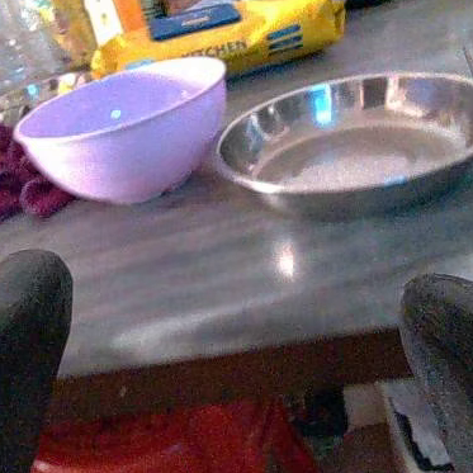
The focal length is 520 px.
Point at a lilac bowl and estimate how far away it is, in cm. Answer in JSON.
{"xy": [121, 138], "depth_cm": 27.6}
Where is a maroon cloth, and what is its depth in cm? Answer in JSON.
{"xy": [0, 183], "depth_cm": 37.7}
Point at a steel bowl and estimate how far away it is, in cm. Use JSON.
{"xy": [358, 145], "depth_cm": 30.2}
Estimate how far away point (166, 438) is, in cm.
49.8
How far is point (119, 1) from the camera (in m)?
0.606
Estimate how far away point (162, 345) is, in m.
0.223
